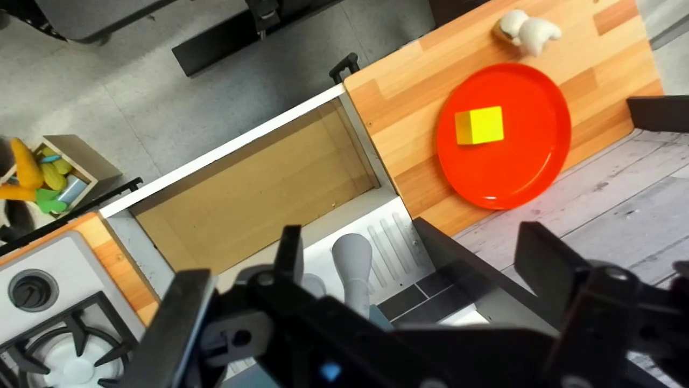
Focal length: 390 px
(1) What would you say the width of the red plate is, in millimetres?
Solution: The red plate is roughly 173 mm across.
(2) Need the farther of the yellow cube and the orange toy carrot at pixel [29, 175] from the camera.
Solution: Depth comparison of the yellow cube and the orange toy carrot at pixel [29, 175]: the farther is the orange toy carrot.
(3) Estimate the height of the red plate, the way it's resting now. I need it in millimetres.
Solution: The red plate stands 19 mm high.
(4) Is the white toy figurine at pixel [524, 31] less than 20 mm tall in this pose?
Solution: no
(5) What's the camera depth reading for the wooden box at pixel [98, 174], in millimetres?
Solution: From where the picture was taken, the wooden box at pixel [98, 174] is about 896 mm away.
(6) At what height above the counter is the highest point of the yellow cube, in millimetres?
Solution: The top of the yellow cube is 35 mm above the counter.
